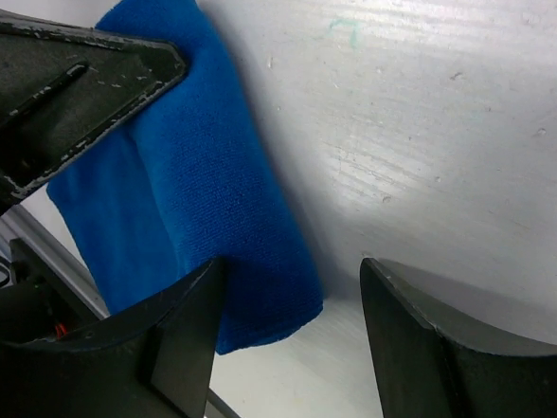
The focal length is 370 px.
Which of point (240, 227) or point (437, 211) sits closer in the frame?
point (437, 211)

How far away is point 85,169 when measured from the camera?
235 mm

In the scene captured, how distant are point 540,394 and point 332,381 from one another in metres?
0.148

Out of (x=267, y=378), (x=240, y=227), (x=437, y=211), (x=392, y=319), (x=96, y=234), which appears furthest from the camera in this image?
(x=96, y=234)

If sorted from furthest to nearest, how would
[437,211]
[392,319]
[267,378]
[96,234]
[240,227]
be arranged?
1. [96,234]
2. [267,378]
3. [240,227]
4. [437,211]
5. [392,319]

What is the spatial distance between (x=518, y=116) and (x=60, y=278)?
16.62 inches

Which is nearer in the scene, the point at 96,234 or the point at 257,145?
the point at 257,145

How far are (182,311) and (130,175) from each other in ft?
0.467

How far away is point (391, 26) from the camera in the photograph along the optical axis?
0.126 m

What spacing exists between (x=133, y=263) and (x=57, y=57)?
132 millimetres

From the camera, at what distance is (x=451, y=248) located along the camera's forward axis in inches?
5.03

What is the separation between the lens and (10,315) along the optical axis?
0.350 metres

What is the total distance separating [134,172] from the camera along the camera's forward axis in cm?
21.1

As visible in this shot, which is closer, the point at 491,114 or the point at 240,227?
the point at 491,114

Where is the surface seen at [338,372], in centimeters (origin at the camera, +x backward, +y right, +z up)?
(-17.3, 2.9, -7.8)

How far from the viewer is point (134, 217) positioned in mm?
224

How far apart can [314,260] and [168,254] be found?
9.1cm

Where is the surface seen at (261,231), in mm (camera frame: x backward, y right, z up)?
(-151, -7, -9)

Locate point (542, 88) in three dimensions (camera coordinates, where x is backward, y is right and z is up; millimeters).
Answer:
(-102, 75, 34)

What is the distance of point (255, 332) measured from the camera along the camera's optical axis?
15.3 centimetres

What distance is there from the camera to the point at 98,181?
0.234m

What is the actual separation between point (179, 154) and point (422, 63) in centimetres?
9.7

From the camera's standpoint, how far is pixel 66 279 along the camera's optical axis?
15.15 inches
